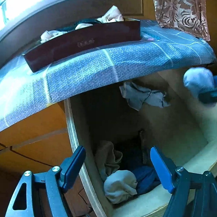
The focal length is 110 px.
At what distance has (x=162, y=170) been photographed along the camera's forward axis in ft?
0.229

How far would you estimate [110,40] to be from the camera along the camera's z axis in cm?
20.3

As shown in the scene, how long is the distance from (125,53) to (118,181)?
0.655 ft

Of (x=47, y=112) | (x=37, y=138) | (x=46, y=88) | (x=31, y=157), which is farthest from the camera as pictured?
(x=31, y=157)

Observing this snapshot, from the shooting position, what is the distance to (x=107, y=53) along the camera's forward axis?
0.150 m

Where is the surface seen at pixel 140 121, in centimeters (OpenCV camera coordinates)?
(8.0, 3.2, 26.1)

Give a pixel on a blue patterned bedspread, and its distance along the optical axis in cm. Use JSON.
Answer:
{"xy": [89, 72], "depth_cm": 13.8}

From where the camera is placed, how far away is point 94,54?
151 millimetres

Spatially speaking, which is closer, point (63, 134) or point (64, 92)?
point (64, 92)

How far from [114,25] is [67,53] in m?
0.114

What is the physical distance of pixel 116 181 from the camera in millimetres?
141

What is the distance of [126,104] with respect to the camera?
29.8cm

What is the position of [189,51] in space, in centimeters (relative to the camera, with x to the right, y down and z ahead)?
(16.9, -13.1, 16.0)

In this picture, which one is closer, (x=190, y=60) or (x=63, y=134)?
(x=190, y=60)

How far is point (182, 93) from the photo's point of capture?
0.283 metres

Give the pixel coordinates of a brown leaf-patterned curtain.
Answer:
(181, 15)

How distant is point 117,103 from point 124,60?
0.169 metres

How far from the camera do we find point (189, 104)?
0.265 meters

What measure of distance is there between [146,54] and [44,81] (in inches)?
6.38
